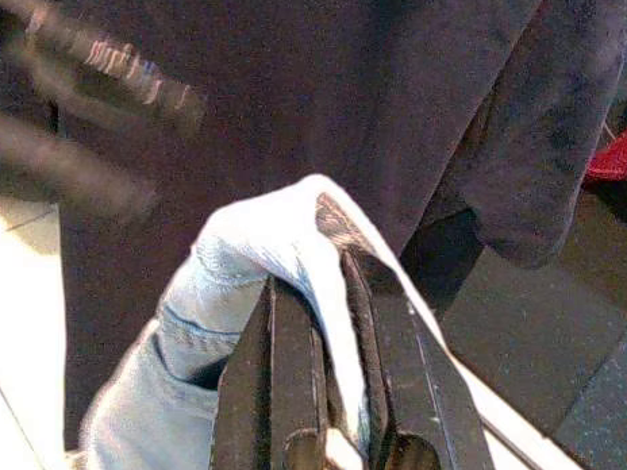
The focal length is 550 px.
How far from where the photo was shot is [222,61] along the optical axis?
0.34 meters

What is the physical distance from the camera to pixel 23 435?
2.590 feet

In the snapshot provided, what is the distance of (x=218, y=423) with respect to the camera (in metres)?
0.07

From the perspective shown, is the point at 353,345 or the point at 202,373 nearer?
the point at 353,345

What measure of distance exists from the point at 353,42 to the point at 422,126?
2.88 inches

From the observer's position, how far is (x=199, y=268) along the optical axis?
4.39 inches

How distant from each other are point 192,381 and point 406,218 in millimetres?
301

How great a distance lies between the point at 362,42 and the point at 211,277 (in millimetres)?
264

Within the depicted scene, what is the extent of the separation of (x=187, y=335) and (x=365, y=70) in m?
0.26

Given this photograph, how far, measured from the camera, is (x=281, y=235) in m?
0.09

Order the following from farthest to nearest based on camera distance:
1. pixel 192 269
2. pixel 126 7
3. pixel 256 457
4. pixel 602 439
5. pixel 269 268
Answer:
pixel 602 439, pixel 126 7, pixel 192 269, pixel 269 268, pixel 256 457

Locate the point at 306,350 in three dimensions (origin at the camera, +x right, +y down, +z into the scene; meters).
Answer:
(-0.001, 0.016, 0.076)

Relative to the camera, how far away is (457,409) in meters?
0.07

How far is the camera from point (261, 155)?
0.39 metres

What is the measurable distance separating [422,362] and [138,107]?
12.8 centimetres

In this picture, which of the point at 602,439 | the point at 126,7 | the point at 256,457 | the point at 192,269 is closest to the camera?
the point at 256,457

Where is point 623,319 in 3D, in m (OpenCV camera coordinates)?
(0.589, 0.159, 1.079)

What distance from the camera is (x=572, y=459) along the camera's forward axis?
34.98 inches

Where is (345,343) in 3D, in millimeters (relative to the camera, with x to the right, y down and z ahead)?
(4, 15, 77)

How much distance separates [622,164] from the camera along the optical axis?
1183mm

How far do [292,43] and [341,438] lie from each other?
0.30 metres

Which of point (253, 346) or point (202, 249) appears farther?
point (202, 249)

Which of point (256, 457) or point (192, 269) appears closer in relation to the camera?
point (256, 457)
